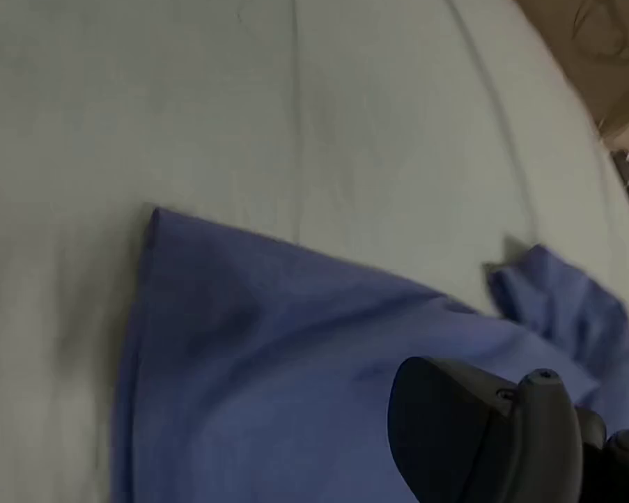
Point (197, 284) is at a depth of 0.15m.
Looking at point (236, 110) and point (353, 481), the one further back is point (236, 110).
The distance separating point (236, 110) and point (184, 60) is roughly 0.04m.
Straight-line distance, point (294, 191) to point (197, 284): 0.07m.
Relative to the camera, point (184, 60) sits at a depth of 0.18m.
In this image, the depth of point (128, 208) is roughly 0.14m.
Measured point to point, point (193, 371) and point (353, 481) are 0.09m apart.
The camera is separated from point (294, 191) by 0.19m.
